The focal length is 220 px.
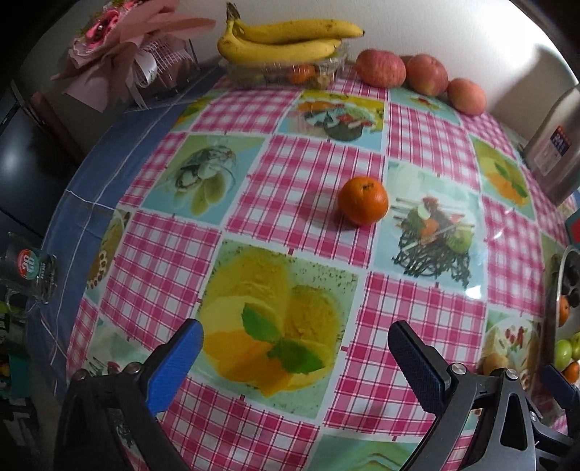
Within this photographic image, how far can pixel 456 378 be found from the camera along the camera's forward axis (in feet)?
0.183

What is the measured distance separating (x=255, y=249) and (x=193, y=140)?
7.12 inches

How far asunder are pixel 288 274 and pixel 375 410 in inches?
5.00

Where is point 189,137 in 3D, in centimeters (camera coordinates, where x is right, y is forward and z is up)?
(-13.7, 23.9, 15.5)

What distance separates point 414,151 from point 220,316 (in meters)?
0.253

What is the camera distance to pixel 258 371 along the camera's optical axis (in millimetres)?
145

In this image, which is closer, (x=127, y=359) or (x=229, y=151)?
(x=127, y=359)

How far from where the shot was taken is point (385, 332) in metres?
0.148

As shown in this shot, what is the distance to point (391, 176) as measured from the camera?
0.192m

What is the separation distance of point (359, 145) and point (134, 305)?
27.8cm

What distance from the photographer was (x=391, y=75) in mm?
221

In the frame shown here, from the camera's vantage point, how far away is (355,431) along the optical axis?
4.80 inches

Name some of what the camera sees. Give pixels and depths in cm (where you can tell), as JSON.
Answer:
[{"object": "pink bouquet", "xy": [116, 47]}, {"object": "loose orange", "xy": [363, 200], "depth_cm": 15.2}]

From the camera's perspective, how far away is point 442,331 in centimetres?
14.2

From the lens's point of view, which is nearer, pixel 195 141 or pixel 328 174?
pixel 328 174

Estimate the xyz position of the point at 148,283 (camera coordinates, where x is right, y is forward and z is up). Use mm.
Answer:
(-136, 175, -27)

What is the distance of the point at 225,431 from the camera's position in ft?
0.415
